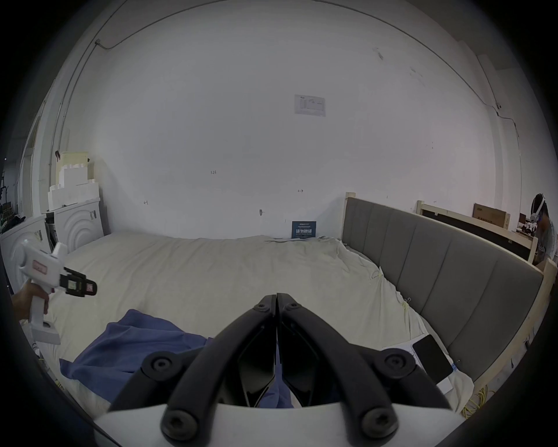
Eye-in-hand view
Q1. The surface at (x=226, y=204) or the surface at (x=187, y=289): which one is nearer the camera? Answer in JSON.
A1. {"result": "surface at (x=187, y=289)"}

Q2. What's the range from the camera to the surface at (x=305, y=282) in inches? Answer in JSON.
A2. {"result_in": 24.1}

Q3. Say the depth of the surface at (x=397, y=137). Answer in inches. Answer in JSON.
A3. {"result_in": 41.3}

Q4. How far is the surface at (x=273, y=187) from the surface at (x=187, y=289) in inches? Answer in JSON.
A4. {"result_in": 32.4}

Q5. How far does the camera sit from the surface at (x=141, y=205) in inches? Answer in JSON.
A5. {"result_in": 42.3}

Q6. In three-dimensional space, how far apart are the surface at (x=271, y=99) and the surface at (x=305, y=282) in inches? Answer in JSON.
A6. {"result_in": 45.9}

